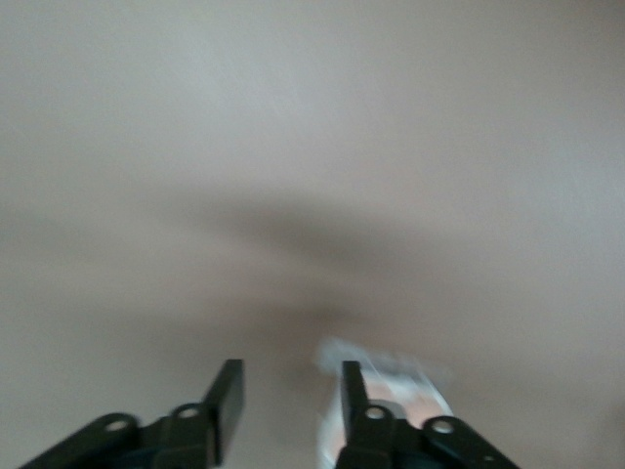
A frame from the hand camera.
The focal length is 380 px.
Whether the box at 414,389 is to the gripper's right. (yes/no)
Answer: Yes
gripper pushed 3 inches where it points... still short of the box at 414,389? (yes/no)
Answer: Yes
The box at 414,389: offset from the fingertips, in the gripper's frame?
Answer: Right 4.0 inches, down 3.7 inches and forward 7.0 inches
